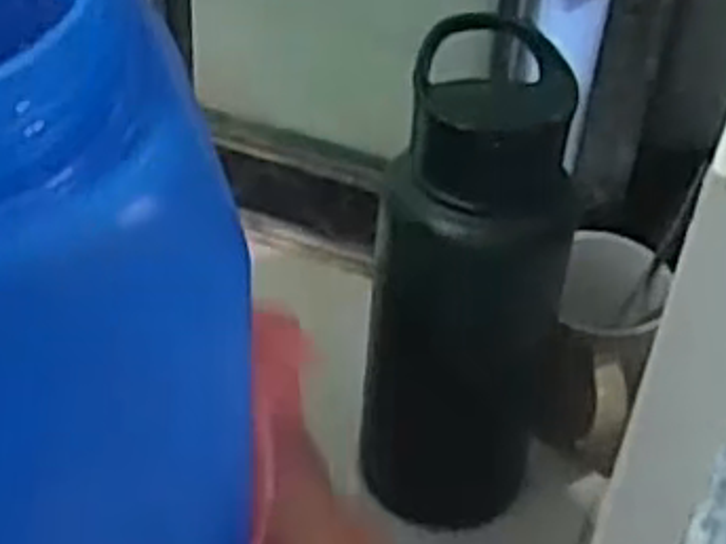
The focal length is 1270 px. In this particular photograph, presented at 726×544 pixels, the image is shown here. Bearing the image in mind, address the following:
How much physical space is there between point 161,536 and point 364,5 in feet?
1.422

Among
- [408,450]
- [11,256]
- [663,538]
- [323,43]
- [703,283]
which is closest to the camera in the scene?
[11,256]

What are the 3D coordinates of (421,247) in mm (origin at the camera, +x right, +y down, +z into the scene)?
(26, -11, 564)

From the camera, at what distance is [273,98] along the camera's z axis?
2.437 feet

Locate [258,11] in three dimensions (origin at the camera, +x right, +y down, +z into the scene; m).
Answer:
(-0.060, -0.150, 0.725)

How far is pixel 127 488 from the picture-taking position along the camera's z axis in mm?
314

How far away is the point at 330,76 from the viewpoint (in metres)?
0.730

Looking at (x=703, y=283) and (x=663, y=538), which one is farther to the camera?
(x=663, y=538)

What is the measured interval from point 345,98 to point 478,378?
0.215 metres

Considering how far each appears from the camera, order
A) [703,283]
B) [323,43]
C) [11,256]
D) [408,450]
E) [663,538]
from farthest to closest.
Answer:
[323,43]
[408,450]
[663,538]
[703,283]
[11,256]

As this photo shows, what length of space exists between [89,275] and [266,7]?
0.483m

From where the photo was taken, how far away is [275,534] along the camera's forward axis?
367 millimetres

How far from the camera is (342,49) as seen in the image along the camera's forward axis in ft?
2.370

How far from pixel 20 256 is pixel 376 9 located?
485mm

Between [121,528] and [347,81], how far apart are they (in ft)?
1.436

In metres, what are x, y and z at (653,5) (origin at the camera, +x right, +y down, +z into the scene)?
(0.145, -0.134, 0.639)

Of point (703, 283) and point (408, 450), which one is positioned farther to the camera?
point (408, 450)

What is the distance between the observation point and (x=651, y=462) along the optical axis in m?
0.379

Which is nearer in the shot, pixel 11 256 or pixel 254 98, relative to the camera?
pixel 11 256

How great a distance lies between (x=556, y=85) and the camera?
0.547m

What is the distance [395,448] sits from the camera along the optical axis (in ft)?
2.058

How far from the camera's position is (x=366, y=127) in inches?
28.83

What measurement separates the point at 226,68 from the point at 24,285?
19.75 inches
